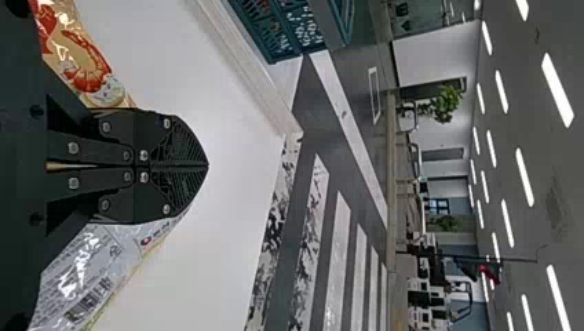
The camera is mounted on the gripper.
1. Now find how far the surface at 357,273 is from the surface at 325,99.
1. 1.19 m
2. 0.63 m
3. 0.33 m
4. 2.26 m
4. 2.26 m
2. From where the camera stands, is the surface at 294,305 or the surface at 394,286 closer?
1. the surface at 294,305
2. the surface at 394,286
1. the surface at 294,305
3. Estimate the distance that separates the surface at 394,286 and the surface at 524,305.
1. 4.48 m
2. 3.10 m
2. 3.10 m
4. What's the camera's distance to the surface at 524,305?
1. 6.64 m
2. 4.19 m
3. 2.65 m
1. 6.64 m
5. If I'm looking through this camera, how far away is the surface at 325,99?
1. 1.63 m
2. 3.29 m
3. 0.81 m
4. 0.40 m
2. 3.29 m
